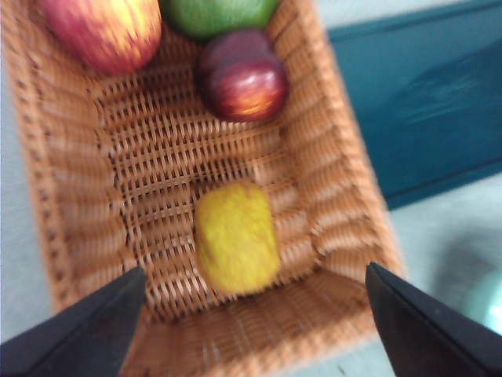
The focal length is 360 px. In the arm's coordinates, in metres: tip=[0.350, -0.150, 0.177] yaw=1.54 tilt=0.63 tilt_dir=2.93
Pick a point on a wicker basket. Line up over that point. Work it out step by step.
Wicker basket: at (314, 196)
Going straight down, the gripper lands at: (238, 278)
Offset right in the image ≈ 0.057 m
Offset up in the image ≈ 0.058 m
Image right, in the arm's axes = (cos(yaw), sin(yaw)) = (cos(1.54), sin(1.54)) = (0.031, 1.000)
Image up, in the arm's axes = (-sin(yaw), cos(yaw)) = (-1.000, 0.031)
Move = offset right × image right + offset up × image up = 0.057 × (0.031, 1.000) + 0.058 × (-1.000, 0.031) = (-0.056, 0.059) m
Target = tip + move = (0.350, -0.150) + (-0.056, 0.059) = (0.294, -0.091) m
Distance to move = √((-0.056)² + 0.059²) = 0.081 m
Lined up before the move (within 0.02 m)? 0.081 ≥ 0.02, so no
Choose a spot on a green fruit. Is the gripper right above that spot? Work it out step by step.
Green fruit: at (216, 12)
Going straight down, the gripper lands at: (238, 278)
Offset right in the image ≈ -0.018 m
Offset up in the image ≈ 0.175 m
Image right, in the arm's axes = (cos(yaw), sin(yaw)) = (cos(1.54), sin(1.54)) = (0.031, 1.000)
Image up, in the arm's axes = (-sin(yaw), cos(yaw)) = (-1.000, 0.031)
Move = offset right × image right + offset up × image up = -0.018 × (0.031, 1.000) + 0.175 × (-1.000, 0.031) = (-0.176, -0.013) m
Target = tip + move = (0.350, -0.150) + (-0.176, -0.013) = (0.174, -0.163) m
Distance to move = √((-0.176)² + (-0.013)²) = 0.176 m
Lined up (within 0.02 m)? 0.176 ≥ 0.02, so no
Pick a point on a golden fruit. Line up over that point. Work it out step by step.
Golden fruit: at (235, 236)
Going straight down, the gripper lands at: (238, 278)
Offset right in the image ≈ -0.003 m
Offset up in the image ≈ 0.024 m
Image right, in the arm's axes = (cos(yaw), sin(yaw)) = (cos(1.54), sin(1.54)) = (0.031, 1.000)
Image up, in the arm's axes = (-sin(yaw), cos(yaw)) = (-1.000, 0.031)
Move = offset right × image right + offset up × image up = -0.003 × (0.031, 1.000) + 0.024 × (-1.000, 0.031) = (-0.024, -0.002) m
Target = tip + move = (0.350, -0.150) + (-0.024, -0.002) = (0.326, -0.152) m
Distance to move = √((-0.024)² + (-0.002)²) = 0.024 m
Lined up before the move (within 0.02 m)? 0.024 ≥ 0.02, so no
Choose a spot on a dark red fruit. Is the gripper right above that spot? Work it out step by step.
Dark red fruit: at (241, 75)
Going straight down, the gripper lands at: (238, 278)
Offset right in the image ≈ -0.001 m
Offset up in the image ≈ 0.125 m
Image right, in the arm's axes = (cos(yaw), sin(yaw)) = (cos(1.54), sin(1.54)) = (0.031, 1.000)
Image up, in the arm's axes = (-sin(yaw), cos(yaw)) = (-1.000, 0.031)
Move = offset right × image right + offset up × image up = -0.001 × (0.031, 1.000) + 0.125 × (-1.000, 0.031) = (-0.125, 0.003) m
Target = tip + move = (0.350, -0.150) + (-0.125, 0.003) = (0.225, -0.147) m
Distance to move = √((-0.125)² + 0.003²) = 0.125 m
Lined up (within 0.02 m)? 0.125 ≥ 0.02, so no
